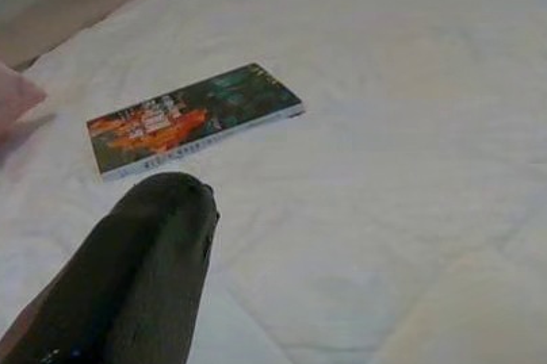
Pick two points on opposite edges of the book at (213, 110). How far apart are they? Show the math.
Actual size ≈ 19.7 cm
Endpoints: (95, 153), (283, 86)
Apparent size = √((283 - 95)² + (153 - 86)²) = 200 px
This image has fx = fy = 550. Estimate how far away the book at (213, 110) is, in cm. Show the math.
Depth = focal length × actual size / apparent size = 550 × 19.7 / 200 = 54.2 cm
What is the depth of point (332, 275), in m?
0.353
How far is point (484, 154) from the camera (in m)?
0.436
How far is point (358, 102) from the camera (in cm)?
55.2
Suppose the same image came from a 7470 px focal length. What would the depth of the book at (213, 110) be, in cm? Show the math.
Depth = focal length × actual size / apparent size = 7470 × 19.7 / 200 = 735.8 cm
